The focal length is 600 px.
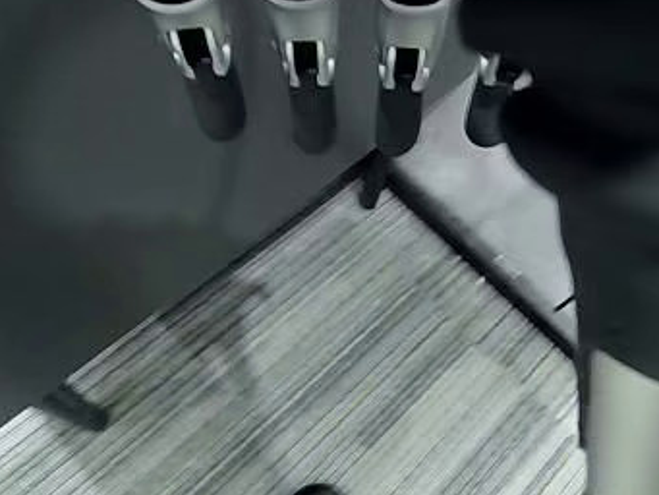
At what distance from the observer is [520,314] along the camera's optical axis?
27.93 inches

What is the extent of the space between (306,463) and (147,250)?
0.365 m

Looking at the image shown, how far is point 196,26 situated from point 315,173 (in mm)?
287

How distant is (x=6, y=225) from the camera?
24.3cm

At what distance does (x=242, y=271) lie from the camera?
0.703m

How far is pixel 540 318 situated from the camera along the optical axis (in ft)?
2.307

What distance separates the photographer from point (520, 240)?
66.4cm

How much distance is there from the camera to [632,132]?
2.32 inches

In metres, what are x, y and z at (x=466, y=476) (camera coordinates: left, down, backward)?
(-0.145, 0.242, -0.622)

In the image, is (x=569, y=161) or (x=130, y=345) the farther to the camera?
(x=130, y=345)

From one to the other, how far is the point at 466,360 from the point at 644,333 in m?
0.624

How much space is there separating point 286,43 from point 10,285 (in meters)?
0.181

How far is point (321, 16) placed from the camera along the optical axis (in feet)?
0.495

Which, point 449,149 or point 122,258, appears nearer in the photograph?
point 122,258

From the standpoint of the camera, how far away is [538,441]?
64.2cm

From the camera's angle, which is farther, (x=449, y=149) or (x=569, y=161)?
(x=449, y=149)

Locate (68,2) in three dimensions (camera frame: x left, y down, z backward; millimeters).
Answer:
(73, -70, -183)

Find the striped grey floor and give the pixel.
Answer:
[343,414]
